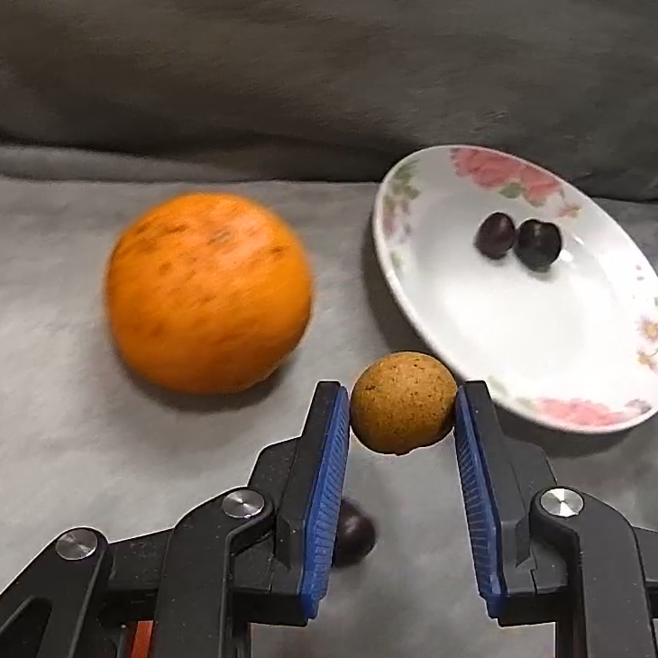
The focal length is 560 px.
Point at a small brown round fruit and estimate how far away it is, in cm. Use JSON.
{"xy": [405, 395], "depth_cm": 12.1}
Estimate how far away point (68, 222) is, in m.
0.209
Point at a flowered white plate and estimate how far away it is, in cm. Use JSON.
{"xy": [575, 350], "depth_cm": 27.6}
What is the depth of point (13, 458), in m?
0.139
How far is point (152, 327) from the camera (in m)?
0.153
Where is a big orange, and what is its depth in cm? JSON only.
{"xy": [210, 277], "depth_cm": 16.1}
